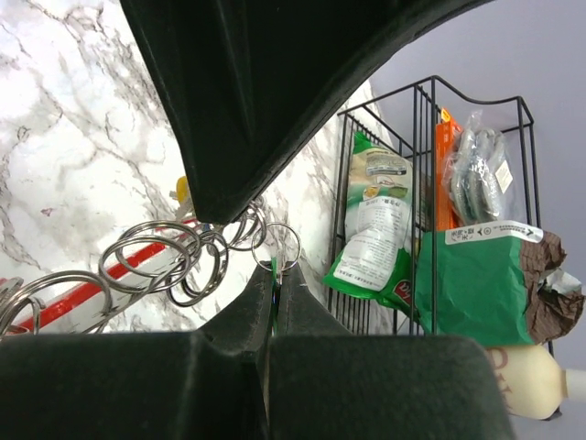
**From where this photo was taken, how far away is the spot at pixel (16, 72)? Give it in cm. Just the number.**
30.4

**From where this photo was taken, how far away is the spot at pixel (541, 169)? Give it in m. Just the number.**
0.593

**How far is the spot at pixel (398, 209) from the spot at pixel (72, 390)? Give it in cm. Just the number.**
49.7

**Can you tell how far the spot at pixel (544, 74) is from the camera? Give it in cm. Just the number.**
53.9

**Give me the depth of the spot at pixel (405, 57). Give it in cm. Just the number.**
65.1

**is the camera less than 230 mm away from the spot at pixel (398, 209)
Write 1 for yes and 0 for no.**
0

